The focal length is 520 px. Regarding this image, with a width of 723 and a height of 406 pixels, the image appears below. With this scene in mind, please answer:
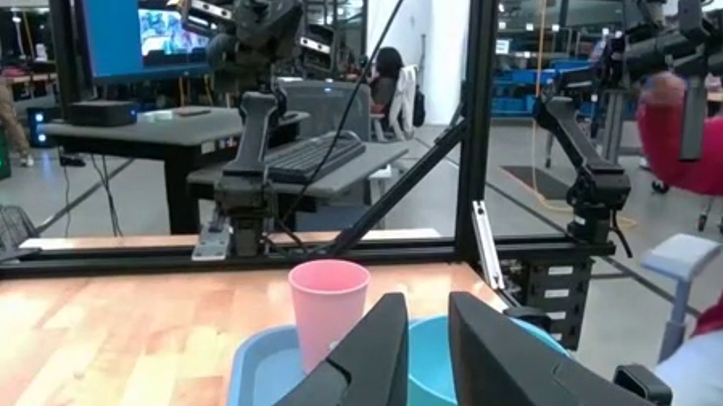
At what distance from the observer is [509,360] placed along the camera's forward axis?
0.241ft

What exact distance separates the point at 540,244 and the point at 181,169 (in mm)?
822

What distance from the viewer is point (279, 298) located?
2.419 ft

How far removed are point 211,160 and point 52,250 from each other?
48.2cm

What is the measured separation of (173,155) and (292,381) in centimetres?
83.2

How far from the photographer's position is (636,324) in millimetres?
2398

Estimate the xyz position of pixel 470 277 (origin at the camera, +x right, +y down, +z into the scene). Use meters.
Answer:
(0.174, 0.119, 0.823)

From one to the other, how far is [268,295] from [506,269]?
428mm

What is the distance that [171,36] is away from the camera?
143.9cm

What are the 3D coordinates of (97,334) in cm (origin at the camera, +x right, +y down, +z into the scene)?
(-31.9, 15.9, 62.9)

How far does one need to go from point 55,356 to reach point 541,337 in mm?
546

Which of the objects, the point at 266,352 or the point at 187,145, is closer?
the point at 266,352

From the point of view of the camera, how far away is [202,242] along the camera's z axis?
2.845 ft

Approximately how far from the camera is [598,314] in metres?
2.50

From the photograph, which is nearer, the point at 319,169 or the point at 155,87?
the point at 319,169

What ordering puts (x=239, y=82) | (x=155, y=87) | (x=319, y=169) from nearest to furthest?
(x=239, y=82)
(x=319, y=169)
(x=155, y=87)

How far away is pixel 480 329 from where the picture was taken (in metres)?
0.09

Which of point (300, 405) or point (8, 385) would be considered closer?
point (300, 405)

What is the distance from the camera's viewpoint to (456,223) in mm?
883

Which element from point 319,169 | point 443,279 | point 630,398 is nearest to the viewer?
point 630,398

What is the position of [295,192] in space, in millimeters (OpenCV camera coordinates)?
(-135, -21, 1082)

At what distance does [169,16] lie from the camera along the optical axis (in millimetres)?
1422

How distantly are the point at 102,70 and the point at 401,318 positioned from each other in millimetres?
1314
